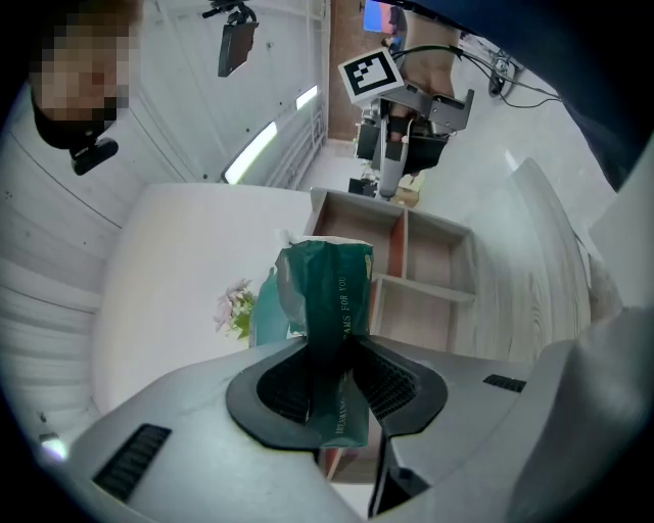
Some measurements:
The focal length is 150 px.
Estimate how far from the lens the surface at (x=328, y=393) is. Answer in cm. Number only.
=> 8.7
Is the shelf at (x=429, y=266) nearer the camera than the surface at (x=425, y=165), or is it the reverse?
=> surface at (x=425, y=165)
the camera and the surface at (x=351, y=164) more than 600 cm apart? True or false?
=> false
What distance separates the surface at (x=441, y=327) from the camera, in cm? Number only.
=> 49.2
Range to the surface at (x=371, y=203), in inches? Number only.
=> 20.5
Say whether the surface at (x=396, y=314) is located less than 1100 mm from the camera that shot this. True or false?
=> true
